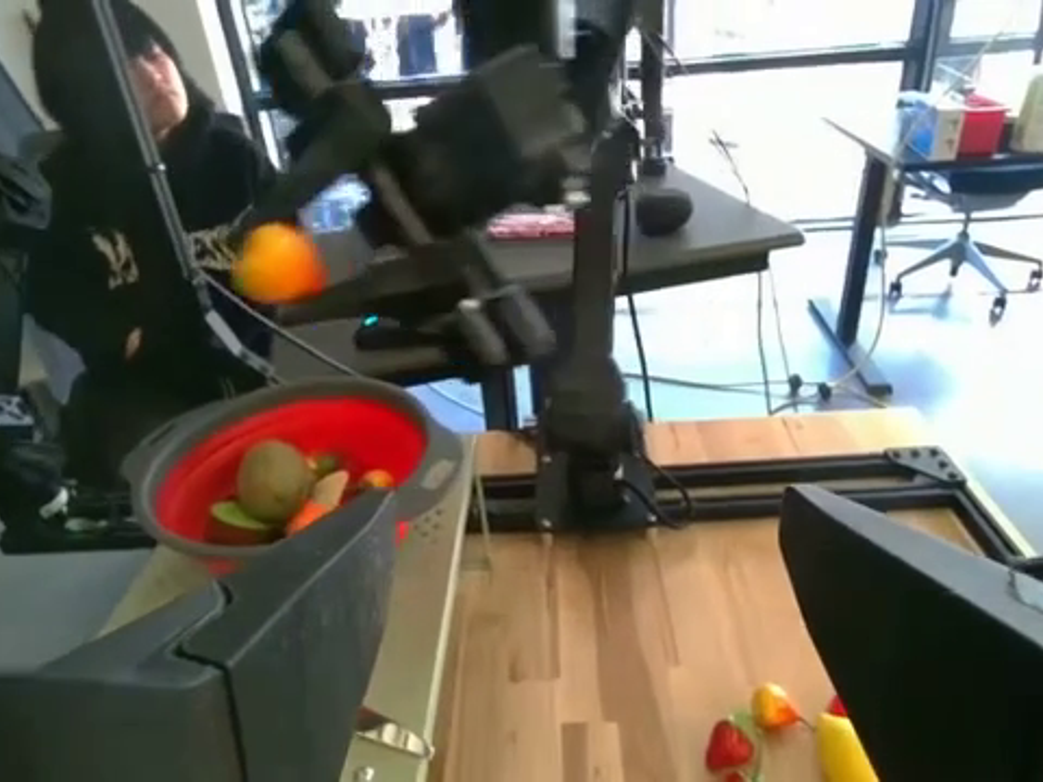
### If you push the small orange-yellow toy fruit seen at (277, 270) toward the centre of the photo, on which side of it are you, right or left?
left

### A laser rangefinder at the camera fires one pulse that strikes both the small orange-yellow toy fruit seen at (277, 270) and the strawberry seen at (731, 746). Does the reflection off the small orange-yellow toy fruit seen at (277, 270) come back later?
no

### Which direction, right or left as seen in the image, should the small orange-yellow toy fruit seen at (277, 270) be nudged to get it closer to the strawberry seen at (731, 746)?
right

